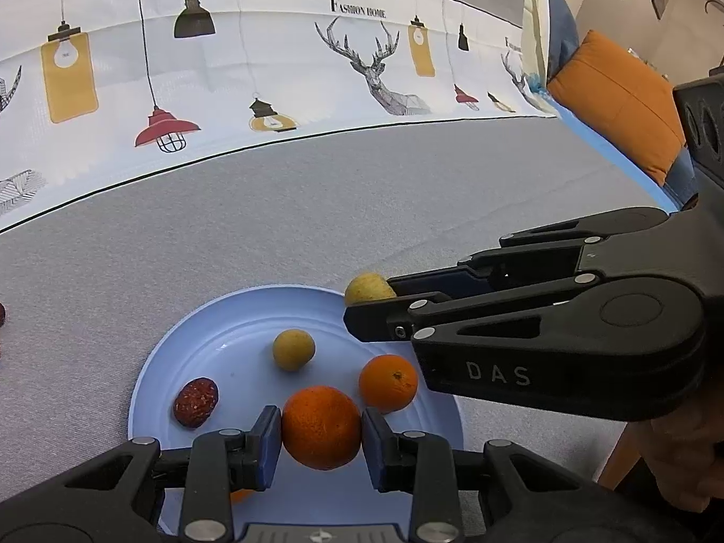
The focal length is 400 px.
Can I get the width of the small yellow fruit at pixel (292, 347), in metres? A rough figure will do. 0.03
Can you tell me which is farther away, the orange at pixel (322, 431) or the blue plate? blue plate
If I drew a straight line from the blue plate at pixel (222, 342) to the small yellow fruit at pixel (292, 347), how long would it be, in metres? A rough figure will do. 0.05
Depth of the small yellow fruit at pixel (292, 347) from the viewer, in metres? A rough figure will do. 0.25
